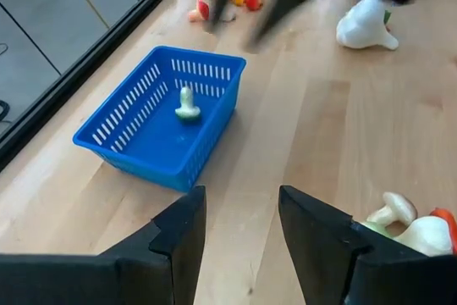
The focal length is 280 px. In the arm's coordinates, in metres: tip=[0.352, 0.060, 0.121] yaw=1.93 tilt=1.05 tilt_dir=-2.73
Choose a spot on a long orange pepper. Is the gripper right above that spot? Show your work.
Long orange pepper: pixel (442, 213)
Where the gripper would land: (248, 288)
Gap right in the image ≈ 0.154 m
Gap up in the image ≈ 0.047 m
Image right, in the arm's axes = (cos(yaw), sin(yaw)) = (cos(1.93), sin(1.93)) = (-0.352, 0.936)
Image up, in the arm's axes = (-sin(yaw), cos(yaw)) = (-0.936, -0.352)
Move = gap right * image right + gap up * image up = 0.154 * (-0.352, 0.936) + 0.047 * (-0.936, -0.352) = (-0.098, 0.128) m
Goal = tip + move = (0.352, 0.060) + (-0.098, 0.128) = (0.254, 0.188) m
Length of the move = sqrt((-0.098)^2 + 0.128^2) = 0.161 m
Lined up (within 0.02 m)? 0.161 >= 0.02, so no
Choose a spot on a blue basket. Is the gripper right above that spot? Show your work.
Blue basket: pixel (134, 131)
Where the gripper would land: (248, 288)
Gap right in the image ≈ -0.114 m
Gap up in the image ≈ 0.159 m
Image right, in the arm's axes = (cos(yaw), sin(yaw)) = (cos(1.93), sin(1.93)) = (-0.352, 0.936)
Image up, in the arm's axes = (-sin(yaw), cos(yaw)) = (-0.936, -0.352)
Move = gap right * image right + gap up * image up = -0.114 * (-0.352, 0.936) + 0.159 * (-0.936, -0.352) = (-0.109, -0.163) m
Goal = tip + move = (0.352, 0.060) + (-0.109, -0.163) = (0.243, -0.103) m
Length of the move = sqrt((-0.109)^2 + (-0.163)^2) = 0.196 m
Lined up (within 0.02 m)? 0.196 >= 0.02, so no
